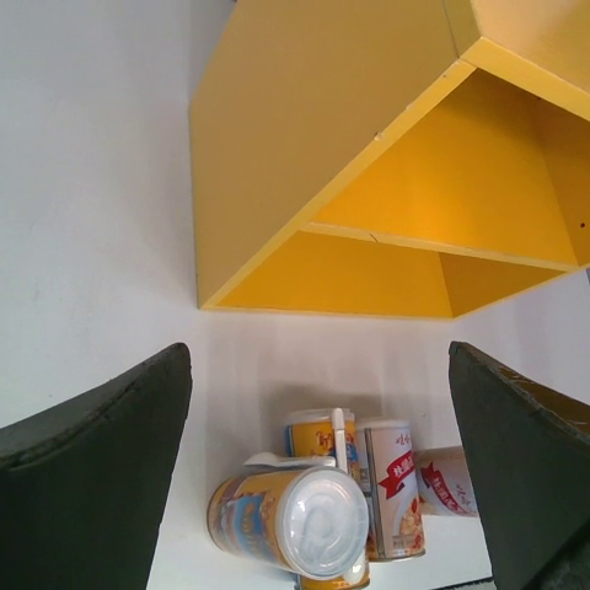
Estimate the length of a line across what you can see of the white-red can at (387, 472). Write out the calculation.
Actual size ≈ 12.0 cm
Endpoints: (383, 418), (396, 559)
Size in pixels = √((396 − 383)² + (559 − 418)²) = 142 px
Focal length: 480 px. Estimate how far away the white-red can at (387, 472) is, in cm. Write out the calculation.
Distance from the camera = focal length × actual size ÷ size in pixels = 480 × 12.0 ÷ 142 = 40.6 cm
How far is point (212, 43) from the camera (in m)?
0.582
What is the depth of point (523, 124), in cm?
52.5
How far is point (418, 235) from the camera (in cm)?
36.7
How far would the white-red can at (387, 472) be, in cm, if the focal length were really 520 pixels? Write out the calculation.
Distance from the camera = focal length × actual size ÷ size in pixels = 520 × 12.0 ÷ 142 = 43.9 cm
